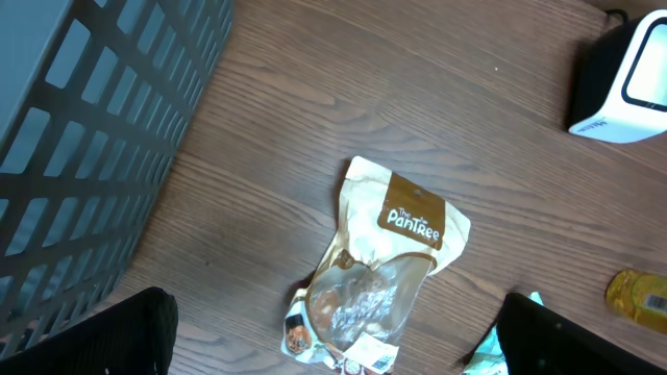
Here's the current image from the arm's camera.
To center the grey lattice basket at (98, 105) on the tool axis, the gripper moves 12 cm left and 4 cm up.
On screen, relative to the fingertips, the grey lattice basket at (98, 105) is higher.
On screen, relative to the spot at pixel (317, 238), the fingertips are lower.
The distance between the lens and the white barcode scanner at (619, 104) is 35 cm.
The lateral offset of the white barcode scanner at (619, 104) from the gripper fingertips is 30 cm right.
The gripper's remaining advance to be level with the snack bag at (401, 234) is 21 cm.
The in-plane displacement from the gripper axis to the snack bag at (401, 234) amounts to 7 cm right and 11 cm down.
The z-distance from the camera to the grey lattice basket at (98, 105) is 17 cm.
